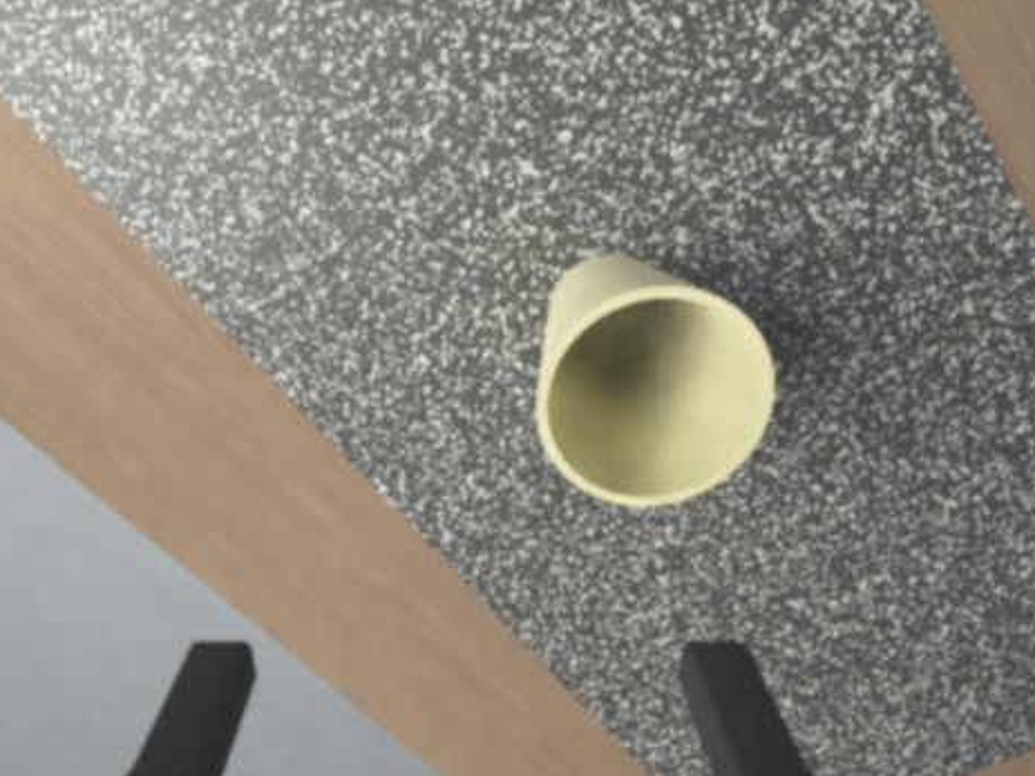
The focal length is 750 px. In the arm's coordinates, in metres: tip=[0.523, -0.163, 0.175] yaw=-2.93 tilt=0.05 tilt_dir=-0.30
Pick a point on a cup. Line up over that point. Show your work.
Cup: pixel (649, 383)
Spot straight below the gripper: (487, 290)
Offset right in the image ≈ 0.067 m
Offset up in the image ≈ -0.030 m
Image right, in the arm's axes = (cos(yaw), sin(yaw)) = (cos(-2.93), sin(-2.93)) = (-0.978, -0.210)
Image up, in the arm's axes = (-sin(yaw), cos(yaw)) = (0.210, -0.978)
Move = offset right × image right + offset up × image up = 0.067 × (-0.978, -0.210) + (-0.030) × (0.210, -0.978) = (-0.072, 0.015) m
Goal = tip + move = (0.523, -0.163) + (-0.072, 0.015) = (0.451, -0.148) m
Distance to move = √((-0.072)² + 0.015²) = 0.074 m
Lined up before moving (within 0.02 m)? 0.074 ≥ 0.02, so no
